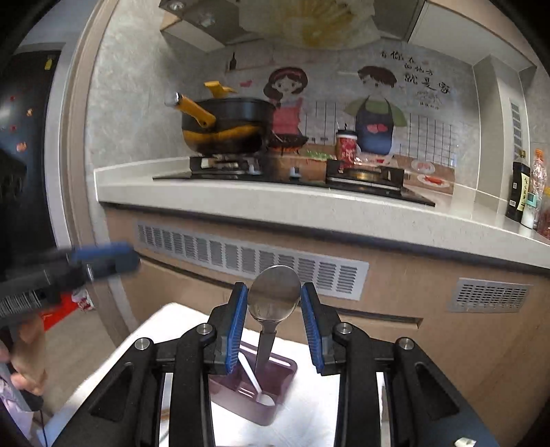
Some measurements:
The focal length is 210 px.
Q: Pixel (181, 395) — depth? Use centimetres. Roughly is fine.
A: 5
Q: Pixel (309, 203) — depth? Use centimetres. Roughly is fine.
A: 31
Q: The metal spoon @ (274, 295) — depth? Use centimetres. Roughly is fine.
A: 14
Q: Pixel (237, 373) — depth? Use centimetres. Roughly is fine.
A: 30
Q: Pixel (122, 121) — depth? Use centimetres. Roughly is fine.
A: 54
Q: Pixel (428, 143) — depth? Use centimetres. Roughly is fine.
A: 64
